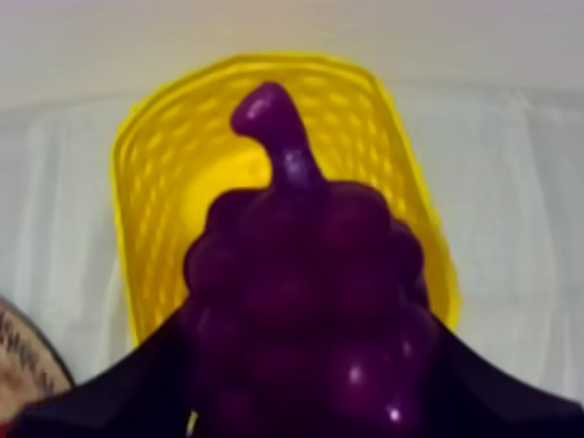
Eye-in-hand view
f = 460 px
Operator: Could you estimate how far the spot at (114, 91) is from the camera?
Robot: Roughly 38.1cm.
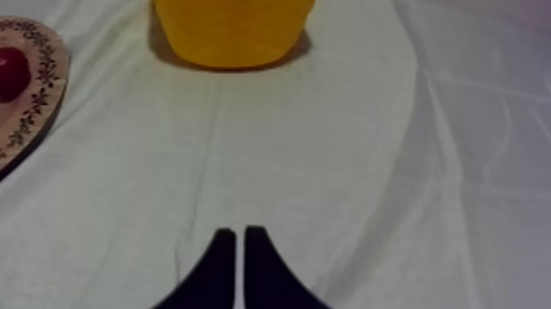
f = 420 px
Operator: Could you estimate how far the spot at (209, 83) is from the camera?
Robot: Roughly 39.6cm.
